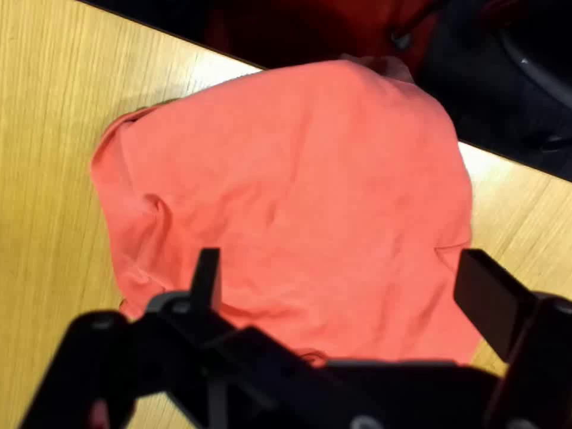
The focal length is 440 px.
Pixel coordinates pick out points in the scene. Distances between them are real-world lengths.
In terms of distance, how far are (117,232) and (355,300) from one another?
1.138ft

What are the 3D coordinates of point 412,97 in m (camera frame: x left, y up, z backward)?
(-0.143, 0.133, -0.509)

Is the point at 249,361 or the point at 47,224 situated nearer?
the point at 249,361

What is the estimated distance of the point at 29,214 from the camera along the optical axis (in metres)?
0.628

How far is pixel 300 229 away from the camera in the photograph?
23.16 inches

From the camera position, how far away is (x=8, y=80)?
55.4 cm

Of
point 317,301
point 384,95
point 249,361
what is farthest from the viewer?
point 317,301

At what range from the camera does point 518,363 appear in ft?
0.298

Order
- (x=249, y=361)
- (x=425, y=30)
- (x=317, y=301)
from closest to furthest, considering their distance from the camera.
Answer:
1. (x=249, y=361)
2. (x=317, y=301)
3. (x=425, y=30)

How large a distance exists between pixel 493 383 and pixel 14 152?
2.191 ft

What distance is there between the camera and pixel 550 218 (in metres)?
0.565

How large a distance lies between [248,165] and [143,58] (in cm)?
18.4

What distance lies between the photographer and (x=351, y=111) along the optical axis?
51.1 centimetres

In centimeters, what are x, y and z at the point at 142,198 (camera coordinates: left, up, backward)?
(18.8, 2.1, -56.1)

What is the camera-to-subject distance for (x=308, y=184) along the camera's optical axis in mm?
562

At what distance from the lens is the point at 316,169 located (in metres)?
0.552

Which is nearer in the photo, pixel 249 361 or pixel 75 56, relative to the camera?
pixel 249 361

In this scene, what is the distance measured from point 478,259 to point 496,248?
1.587 feet

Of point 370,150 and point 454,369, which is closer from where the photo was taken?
point 454,369

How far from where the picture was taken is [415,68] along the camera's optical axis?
4.079ft

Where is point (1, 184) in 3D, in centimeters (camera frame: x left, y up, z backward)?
(41.7, 4.4, -61.3)

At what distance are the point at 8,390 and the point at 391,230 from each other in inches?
29.44

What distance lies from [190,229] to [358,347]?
0.977 feet
